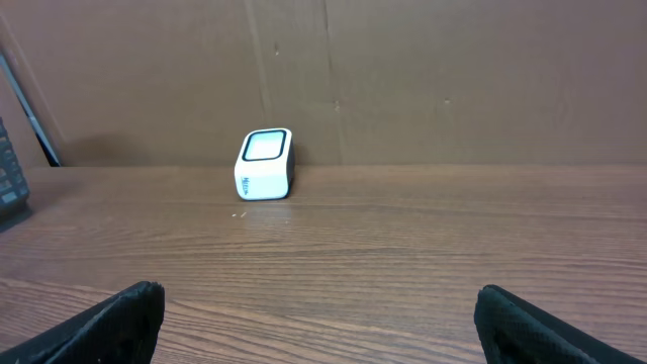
Work out how far the surface at (633,120) is from the camera's viewpoint. I need it in inches. ~19.0 inches
distance from camera to the surface at (425,60)? I need it in inches. ~20.8 inches
From where the camera sits, does the surface at (466,295) lie nearer than the surface at (522,167)? yes
how far away is the surface at (502,127) from the camera in this shot
I need it in inches. ~21.2 inches
What is the distance between the camera and the surface at (621,58)? I need it in inches. ~18.0 inches
